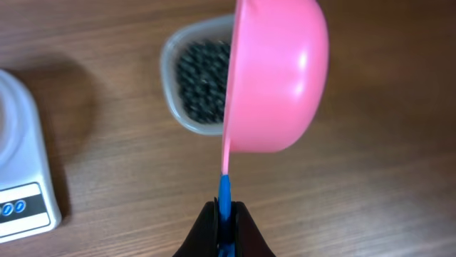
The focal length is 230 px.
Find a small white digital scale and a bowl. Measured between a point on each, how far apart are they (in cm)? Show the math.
Small white digital scale: pixel (30, 216), depth ≈ 27.3 cm
Bowl: pixel (212, 29), depth ≈ 24.6 cm
Offset in the image plane ≈ 30.3 cm
Depth offset = 27.3 - 24.6 = 2.7 cm
Distance = √(offset in the image plane² + depth offset²) = √(30.3² + 2.7²) = 30.4 cm
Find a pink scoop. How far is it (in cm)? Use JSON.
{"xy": [279, 46], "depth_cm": 8.3}
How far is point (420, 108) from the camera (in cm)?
32.9
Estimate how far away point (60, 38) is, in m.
0.305
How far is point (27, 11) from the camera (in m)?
0.305
